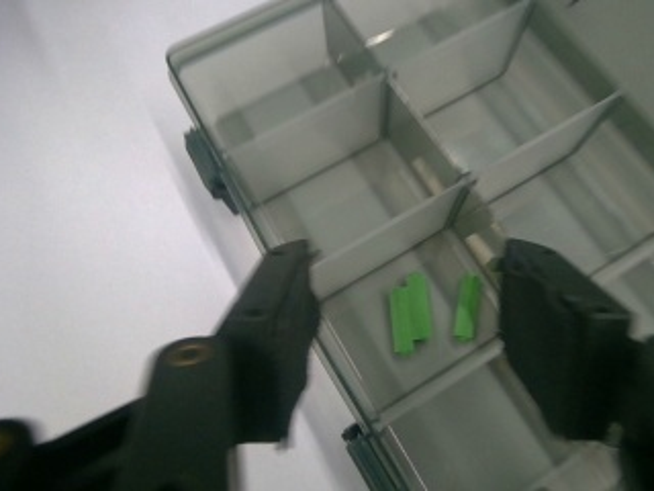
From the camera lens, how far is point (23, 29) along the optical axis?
0.758 ft

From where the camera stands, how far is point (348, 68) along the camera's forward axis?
7.43 inches

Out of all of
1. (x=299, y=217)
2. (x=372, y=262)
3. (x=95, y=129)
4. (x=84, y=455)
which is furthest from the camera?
(x=95, y=129)

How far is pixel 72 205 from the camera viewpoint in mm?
198

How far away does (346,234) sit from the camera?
181 mm

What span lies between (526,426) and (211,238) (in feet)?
0.46

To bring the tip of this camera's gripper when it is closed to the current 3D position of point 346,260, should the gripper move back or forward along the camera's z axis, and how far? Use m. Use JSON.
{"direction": "forward", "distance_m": 0.031}

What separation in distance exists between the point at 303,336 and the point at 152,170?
140 millimetres

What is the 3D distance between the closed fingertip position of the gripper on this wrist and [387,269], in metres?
0.06

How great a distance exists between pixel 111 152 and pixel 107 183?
15mm

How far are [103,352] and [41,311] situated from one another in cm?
3.2

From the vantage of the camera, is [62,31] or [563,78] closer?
[563,78]

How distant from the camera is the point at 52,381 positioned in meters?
0.18

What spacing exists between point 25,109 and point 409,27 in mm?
182

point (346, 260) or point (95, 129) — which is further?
point (95, 129)

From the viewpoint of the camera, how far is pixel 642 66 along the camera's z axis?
0.18 m

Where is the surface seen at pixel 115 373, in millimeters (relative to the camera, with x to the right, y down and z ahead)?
(-79, 48, 174)

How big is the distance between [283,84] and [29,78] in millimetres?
121

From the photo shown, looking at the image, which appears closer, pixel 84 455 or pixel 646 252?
pixel 84 455

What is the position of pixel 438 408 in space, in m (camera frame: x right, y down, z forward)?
(0.040, 0.058, 0.156)

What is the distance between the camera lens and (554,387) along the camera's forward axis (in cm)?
6.9

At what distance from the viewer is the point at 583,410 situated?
0.07m

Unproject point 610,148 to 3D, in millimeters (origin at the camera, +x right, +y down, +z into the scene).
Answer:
(121, -42, 179)

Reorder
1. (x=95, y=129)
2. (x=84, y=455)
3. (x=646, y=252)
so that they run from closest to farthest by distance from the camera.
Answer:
(x=84, y=455), (x=646, y=252), (x=95, y=129)

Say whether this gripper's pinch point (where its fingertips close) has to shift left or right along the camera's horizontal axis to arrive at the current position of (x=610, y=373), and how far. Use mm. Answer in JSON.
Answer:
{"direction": "right", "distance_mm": 24}

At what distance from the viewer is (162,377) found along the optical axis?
0.209 feet

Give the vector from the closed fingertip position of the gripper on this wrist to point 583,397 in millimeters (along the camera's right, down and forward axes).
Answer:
(21, 17, -46)
